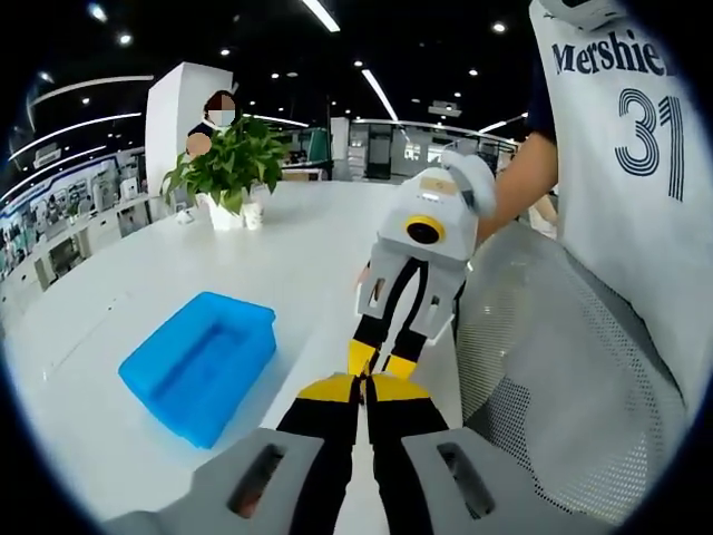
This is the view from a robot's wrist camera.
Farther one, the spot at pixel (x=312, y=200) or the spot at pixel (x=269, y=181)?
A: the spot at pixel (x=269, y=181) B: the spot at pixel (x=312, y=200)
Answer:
B
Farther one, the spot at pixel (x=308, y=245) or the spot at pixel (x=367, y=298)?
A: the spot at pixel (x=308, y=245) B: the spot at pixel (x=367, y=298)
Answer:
A
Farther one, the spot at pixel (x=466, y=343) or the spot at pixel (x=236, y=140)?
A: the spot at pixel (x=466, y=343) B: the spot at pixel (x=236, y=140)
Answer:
B
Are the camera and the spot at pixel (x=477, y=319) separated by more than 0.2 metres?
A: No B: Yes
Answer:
B
